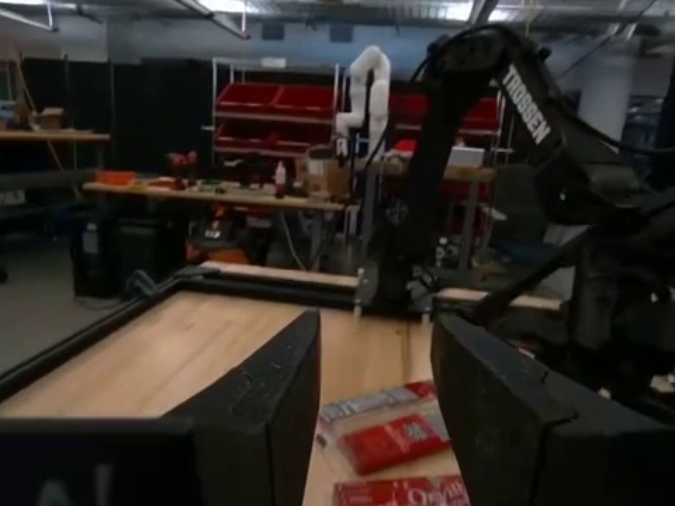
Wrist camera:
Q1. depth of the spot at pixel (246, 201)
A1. 2.806 m

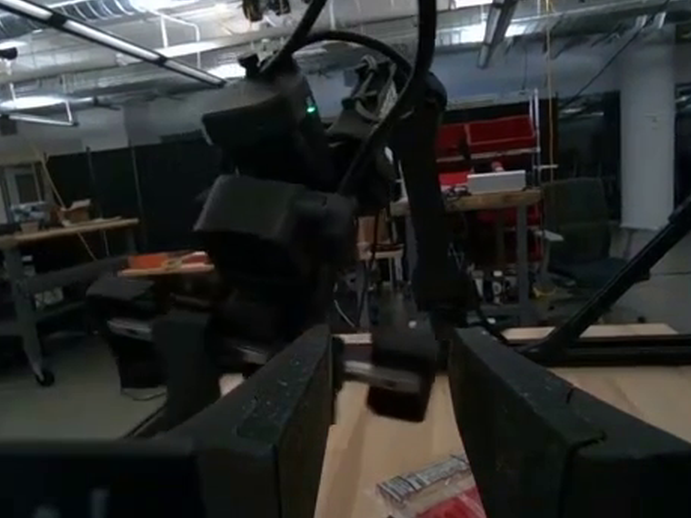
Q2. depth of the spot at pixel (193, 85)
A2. 5.014 m

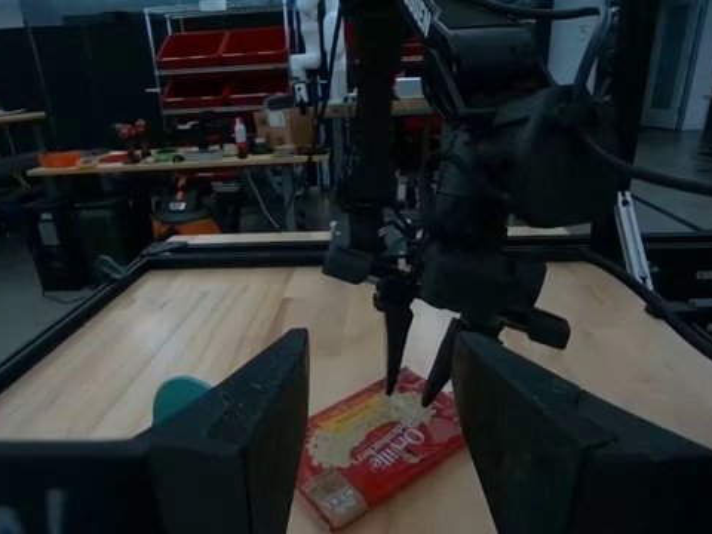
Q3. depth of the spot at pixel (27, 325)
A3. 2.484 m

